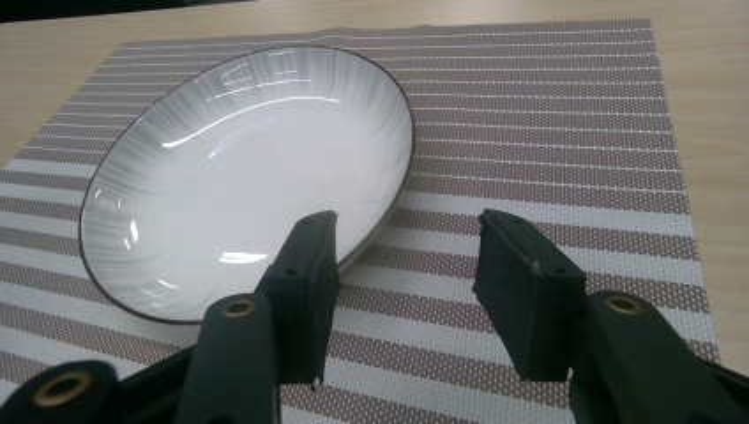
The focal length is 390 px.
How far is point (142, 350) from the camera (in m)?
0.188
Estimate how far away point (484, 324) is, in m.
0.163
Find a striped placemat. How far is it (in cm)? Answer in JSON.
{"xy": [546, 145], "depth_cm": 20.8}
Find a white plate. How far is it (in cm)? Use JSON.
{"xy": [274, 143], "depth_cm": 24.6}
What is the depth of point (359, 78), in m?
0.232
